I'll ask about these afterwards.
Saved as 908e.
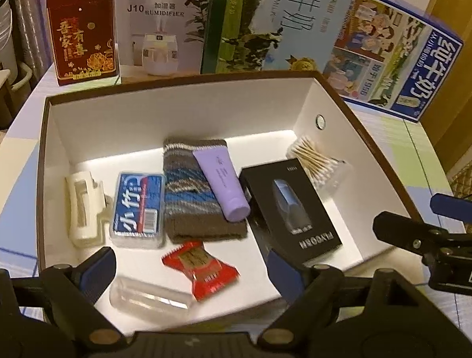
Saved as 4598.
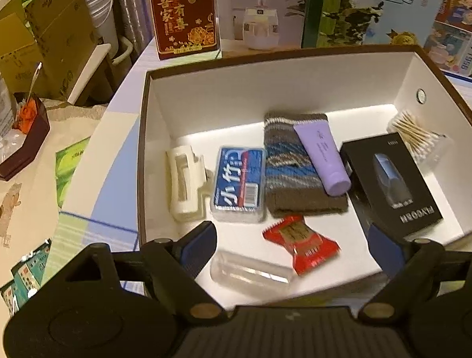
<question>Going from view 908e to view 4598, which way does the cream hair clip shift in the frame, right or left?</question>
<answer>right</answer>
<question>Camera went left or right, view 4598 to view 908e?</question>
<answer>right</answer>
